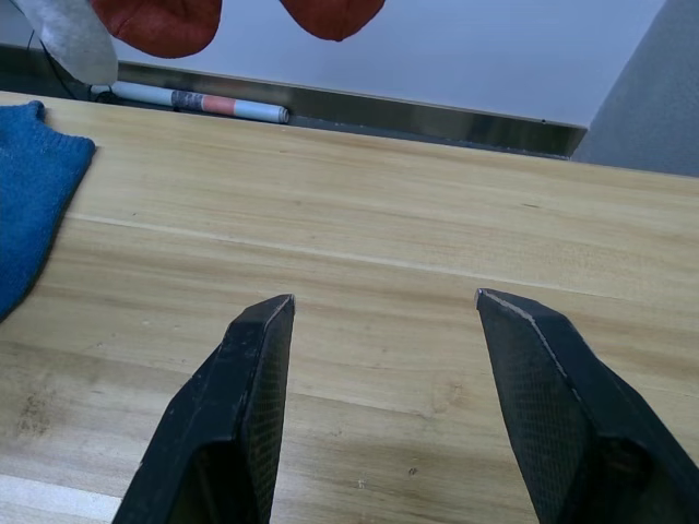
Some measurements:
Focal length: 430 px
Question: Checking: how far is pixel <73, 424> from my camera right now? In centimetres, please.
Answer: 19.7 cm from the camera.

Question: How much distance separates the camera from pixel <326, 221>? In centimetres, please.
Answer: About 29.3 cm from the camera.

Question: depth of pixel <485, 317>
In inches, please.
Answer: It's about 3.9 in away.

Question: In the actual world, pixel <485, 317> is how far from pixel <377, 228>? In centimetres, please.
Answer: roughly 19.7 cm

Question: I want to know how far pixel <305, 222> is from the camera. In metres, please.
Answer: Around 0.292 m.

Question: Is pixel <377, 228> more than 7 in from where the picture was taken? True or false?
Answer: True.

